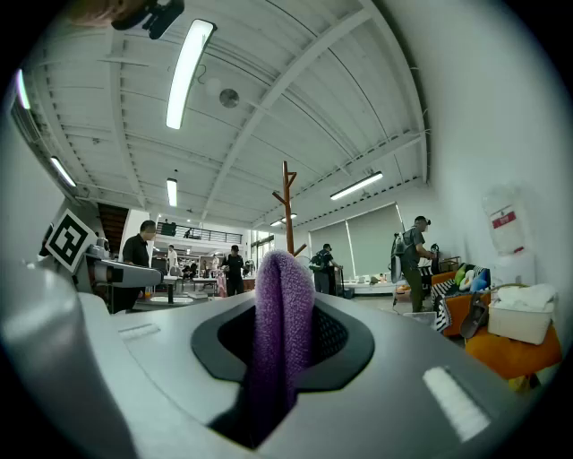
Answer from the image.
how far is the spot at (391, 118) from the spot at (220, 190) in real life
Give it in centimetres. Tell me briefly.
The distance from the spot at (220, 190) to the spot at (391, 118) is 350.1 cm.
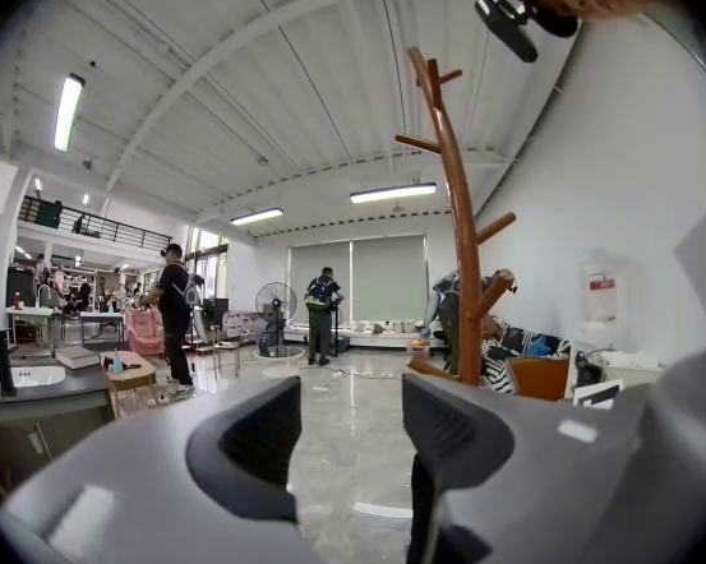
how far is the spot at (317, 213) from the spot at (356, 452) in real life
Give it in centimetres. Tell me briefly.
The distance from the spot at (356, 452) to the spot at (317, 213) is 377.5 cm.
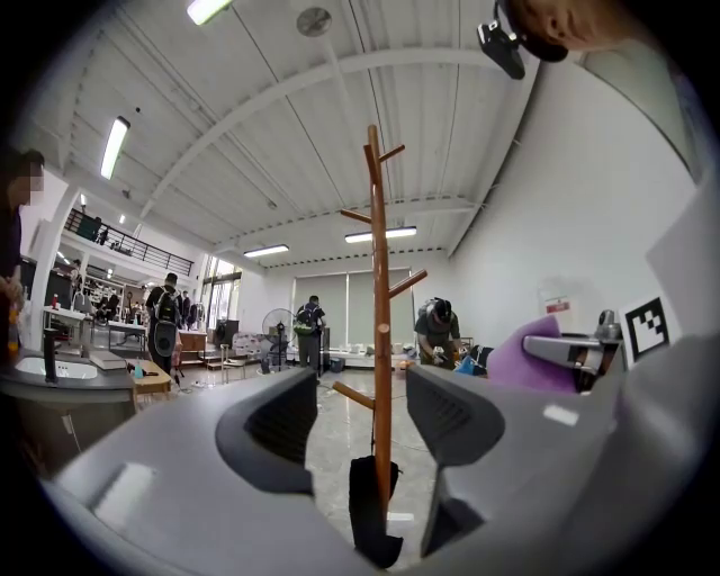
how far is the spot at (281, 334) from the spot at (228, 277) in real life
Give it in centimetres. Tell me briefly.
The distance from the spot at (228, 277) to the spot at (281, 334) is 291.4 cm.
